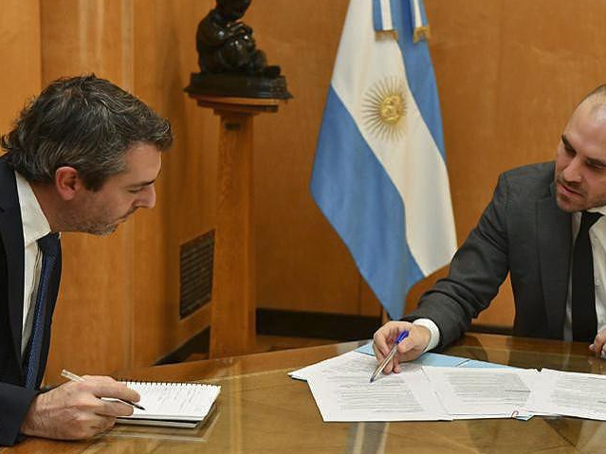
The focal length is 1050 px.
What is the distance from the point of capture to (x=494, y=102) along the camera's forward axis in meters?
4.71

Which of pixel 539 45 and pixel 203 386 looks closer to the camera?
pixel 203 386

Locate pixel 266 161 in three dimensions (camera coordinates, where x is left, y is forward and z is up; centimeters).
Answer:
(17, 498, 31)

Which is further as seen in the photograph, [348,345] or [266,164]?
[266,164]

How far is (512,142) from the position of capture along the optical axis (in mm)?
4721

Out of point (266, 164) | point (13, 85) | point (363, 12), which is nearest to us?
point (13, 85)

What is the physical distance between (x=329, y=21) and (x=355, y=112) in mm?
725

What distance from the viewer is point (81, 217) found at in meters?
2.08

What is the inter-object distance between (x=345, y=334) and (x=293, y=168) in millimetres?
845

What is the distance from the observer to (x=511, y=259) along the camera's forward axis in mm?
2710

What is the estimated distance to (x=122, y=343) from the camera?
3.96m

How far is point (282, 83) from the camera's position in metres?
4.08

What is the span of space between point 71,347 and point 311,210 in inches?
61.9

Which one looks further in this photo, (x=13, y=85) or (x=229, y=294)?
(x=229, y=294)

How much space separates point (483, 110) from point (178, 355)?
68.5 inches

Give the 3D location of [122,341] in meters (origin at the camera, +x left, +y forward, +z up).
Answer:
(0.67, 3.96, -0.43)

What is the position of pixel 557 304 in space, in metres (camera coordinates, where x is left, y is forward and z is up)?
(-0.65, 2.64, -0.20)

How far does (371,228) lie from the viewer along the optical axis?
4.39m

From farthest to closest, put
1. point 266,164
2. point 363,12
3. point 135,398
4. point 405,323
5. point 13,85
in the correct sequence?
1. point 266,164
2. point 363,12
3. point 13,85
4. point 405,323
5. point 135,398

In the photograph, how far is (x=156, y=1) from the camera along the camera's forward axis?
406 centimetres

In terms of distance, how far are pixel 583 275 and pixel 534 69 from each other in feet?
7.27

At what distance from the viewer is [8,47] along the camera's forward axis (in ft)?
10.6

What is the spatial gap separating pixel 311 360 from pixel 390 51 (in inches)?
89.8
